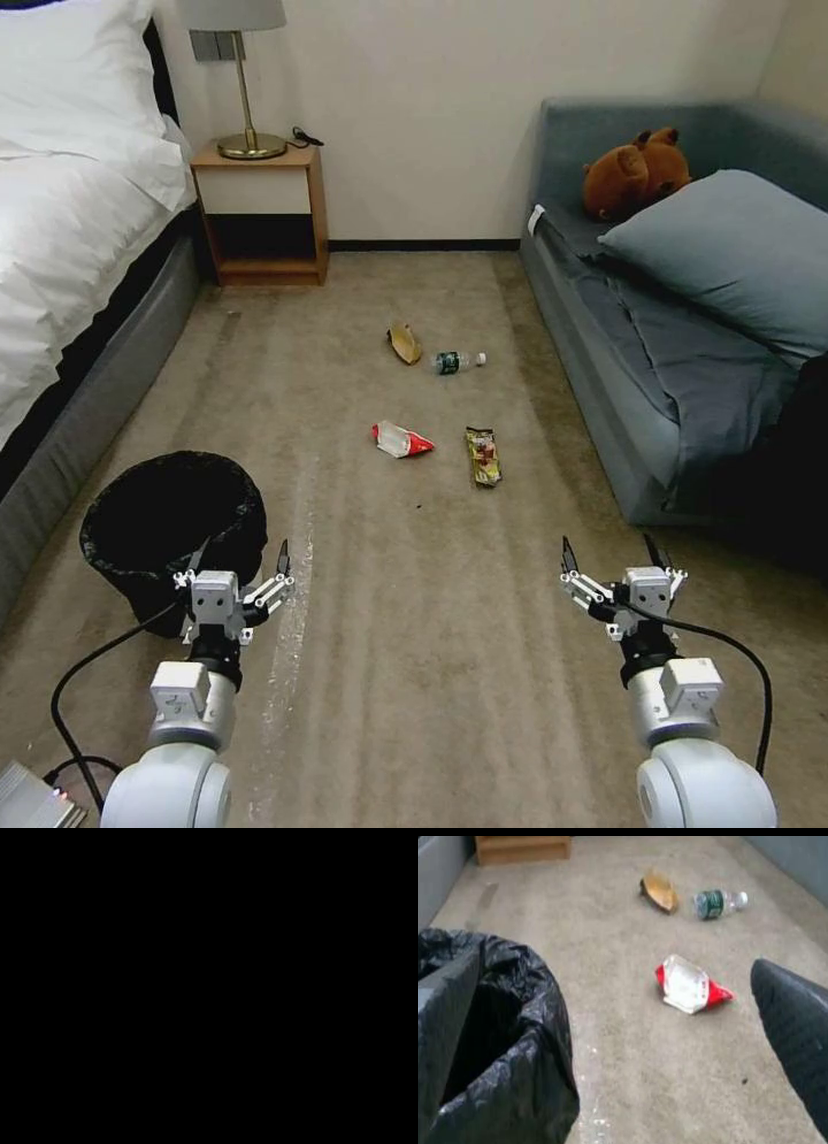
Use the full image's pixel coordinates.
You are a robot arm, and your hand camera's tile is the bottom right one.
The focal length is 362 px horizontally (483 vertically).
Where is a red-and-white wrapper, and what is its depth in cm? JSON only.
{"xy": [689, 984], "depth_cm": 76.1}
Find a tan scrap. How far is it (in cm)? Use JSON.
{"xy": [659, 890], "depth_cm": 114.9}
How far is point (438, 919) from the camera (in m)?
1.160
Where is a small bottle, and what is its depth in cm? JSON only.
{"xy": [717, 903], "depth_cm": 104.8}
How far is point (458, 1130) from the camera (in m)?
0.223
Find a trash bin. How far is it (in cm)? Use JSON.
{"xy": [521, 1119], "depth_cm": 25.3}
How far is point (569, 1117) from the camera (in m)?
0.295
